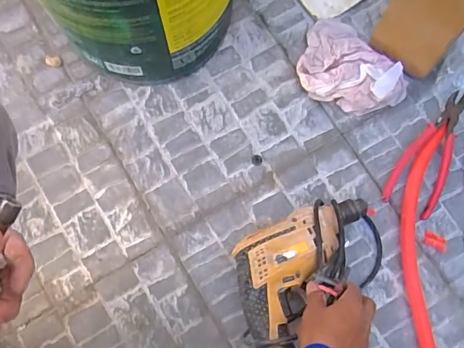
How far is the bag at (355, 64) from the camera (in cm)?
67.2
